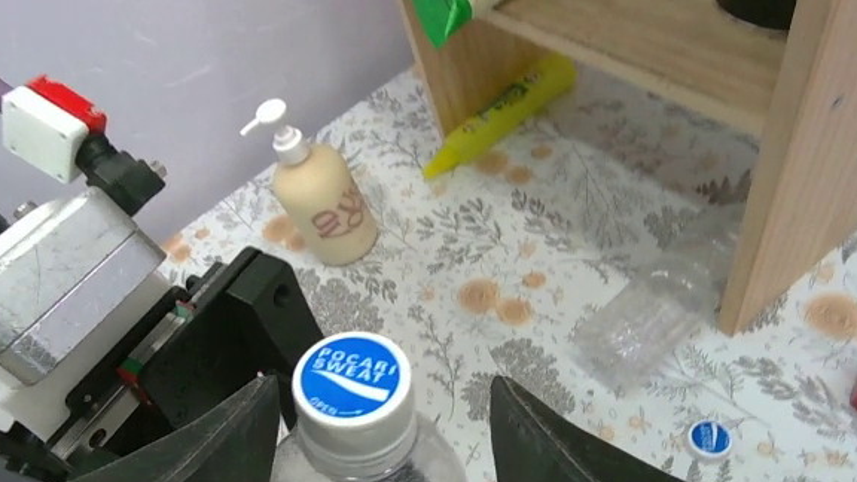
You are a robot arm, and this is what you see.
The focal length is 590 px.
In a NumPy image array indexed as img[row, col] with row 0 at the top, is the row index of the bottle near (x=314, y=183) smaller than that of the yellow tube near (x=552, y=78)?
no
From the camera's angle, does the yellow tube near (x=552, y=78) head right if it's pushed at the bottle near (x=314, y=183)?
no
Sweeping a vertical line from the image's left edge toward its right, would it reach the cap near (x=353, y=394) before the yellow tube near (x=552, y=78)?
yes
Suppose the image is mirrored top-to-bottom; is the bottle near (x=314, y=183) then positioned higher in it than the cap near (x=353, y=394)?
no
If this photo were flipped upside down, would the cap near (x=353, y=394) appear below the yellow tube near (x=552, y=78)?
no
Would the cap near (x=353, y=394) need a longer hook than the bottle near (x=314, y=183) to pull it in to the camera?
no
